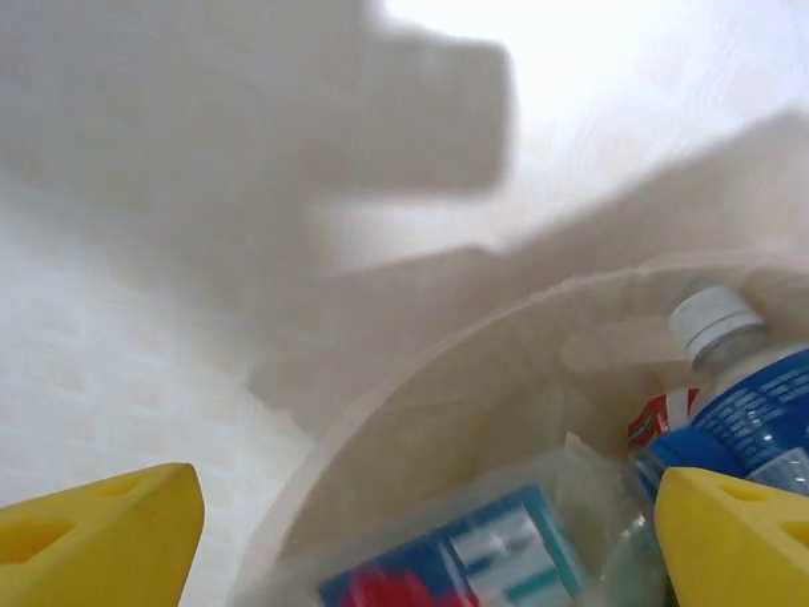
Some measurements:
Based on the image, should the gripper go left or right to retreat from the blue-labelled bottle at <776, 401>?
left
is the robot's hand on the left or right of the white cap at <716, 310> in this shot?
left
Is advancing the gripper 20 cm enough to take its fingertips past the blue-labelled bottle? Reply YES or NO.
YES
